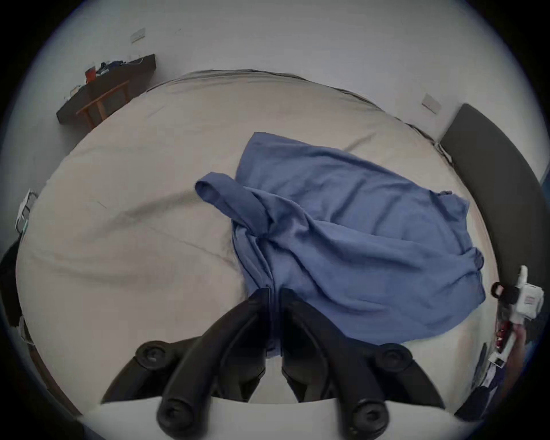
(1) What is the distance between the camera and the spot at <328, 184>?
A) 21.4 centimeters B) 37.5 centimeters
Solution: A
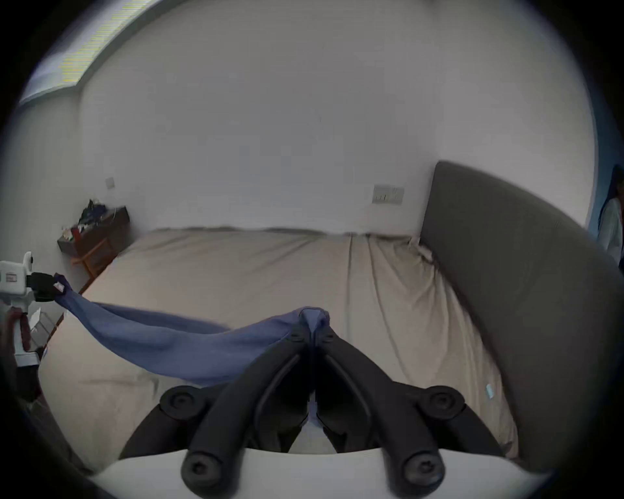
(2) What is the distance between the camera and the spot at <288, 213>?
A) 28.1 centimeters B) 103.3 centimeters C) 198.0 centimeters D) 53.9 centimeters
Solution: B
